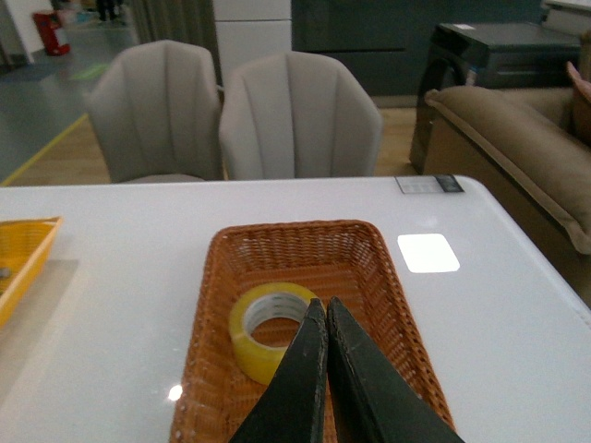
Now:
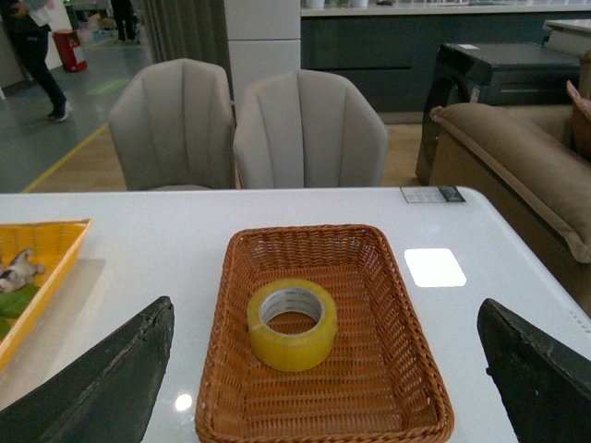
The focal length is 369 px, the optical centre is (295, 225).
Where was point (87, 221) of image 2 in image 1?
[56, 219]
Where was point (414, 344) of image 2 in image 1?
[412, 356]
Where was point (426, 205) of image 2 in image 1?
[422, 196]
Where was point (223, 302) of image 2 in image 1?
[203, 310]
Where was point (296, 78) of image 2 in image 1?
[286, 61]
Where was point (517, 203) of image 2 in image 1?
[515, 191]
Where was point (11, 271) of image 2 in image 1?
out of view
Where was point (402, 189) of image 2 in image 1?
[397, 179]
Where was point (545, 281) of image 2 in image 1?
[549, 278]
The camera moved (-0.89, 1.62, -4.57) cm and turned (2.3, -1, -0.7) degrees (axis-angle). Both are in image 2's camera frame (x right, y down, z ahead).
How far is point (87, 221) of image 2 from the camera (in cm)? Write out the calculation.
Same point in image 1: (56, 219)
Lens distortion: small
Without the rotation = (56, 219) rotated by (-2.3, 1, 0.7) degrees = (65, 231)
Shift in x = 65 - 87 = -22 px
Pixels from centre = 65 - 295 = -230 px
Depth = (focal length * move right - pixels from centre * move ahead) / shift = (369 * (-0.89) - (-230) * (-4.57)) / (-22) = (-328.41 - 1051.1) / (-22) = -1379.51 / (-22) = 62.7 cm
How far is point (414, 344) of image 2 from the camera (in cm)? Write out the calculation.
Same point in image 1: (412, 356)
Lens distortion: small
Without the rotation = (412, 356) rotated by (-2.3, 1, 0.7) degrees = (419, 375)
Shift in y = 375 - 344 = 31 px
Pixels from centre = 375 - 225 = 150 px
Depth = (focal length * move down - pixels from centre * move ahead) / shift = (369 * 1.62 - 150 * (-4.57)) / 31 = (597.78 - (-685.5)) / 31 = 1283.28 / 31 = 41.4 cm
